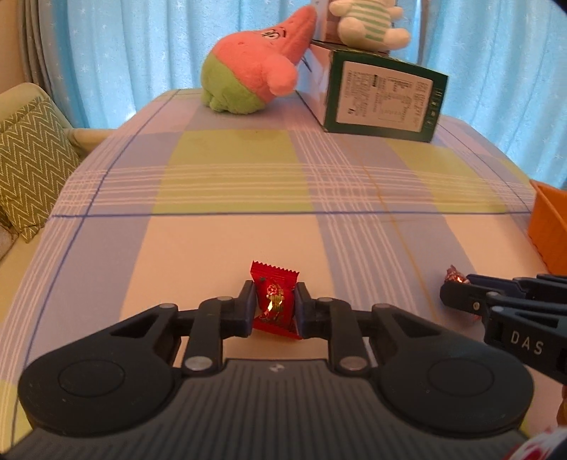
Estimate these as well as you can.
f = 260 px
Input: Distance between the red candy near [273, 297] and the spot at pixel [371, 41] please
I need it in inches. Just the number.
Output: 14.5
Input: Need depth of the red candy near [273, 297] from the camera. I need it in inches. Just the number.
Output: 5.7
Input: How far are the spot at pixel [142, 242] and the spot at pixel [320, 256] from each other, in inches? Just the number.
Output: 5.7
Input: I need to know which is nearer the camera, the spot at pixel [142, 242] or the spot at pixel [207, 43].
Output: spot at pixel [142, 242]
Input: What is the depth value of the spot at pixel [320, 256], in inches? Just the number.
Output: 7.9
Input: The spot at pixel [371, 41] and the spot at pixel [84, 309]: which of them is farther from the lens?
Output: spot at pixel [371, 41]
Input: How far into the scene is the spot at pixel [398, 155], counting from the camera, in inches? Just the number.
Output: 13.3
